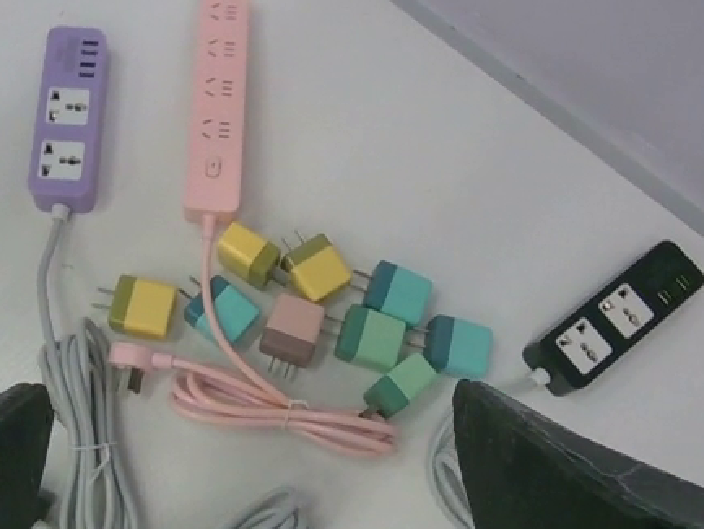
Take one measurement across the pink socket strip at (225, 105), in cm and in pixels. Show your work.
Real span ≈ 4.4 cm
Edges: (192, 103), (246, 107)
Span in the image = sqrt((246 - 192)^2 + (107 - 103)^2) = 54 px
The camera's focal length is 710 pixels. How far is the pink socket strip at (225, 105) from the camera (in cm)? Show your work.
Depth = focal length * real span / span in the image = 710 * 4.4 / 54 = 57.9 cm
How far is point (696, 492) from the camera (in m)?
0.087
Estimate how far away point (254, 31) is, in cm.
64.1
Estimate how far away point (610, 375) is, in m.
0.567
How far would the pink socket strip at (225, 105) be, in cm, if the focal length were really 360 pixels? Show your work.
Depth = focal length * real span / span in the image = 360 * 4.4 / 54 = 29.3 cm
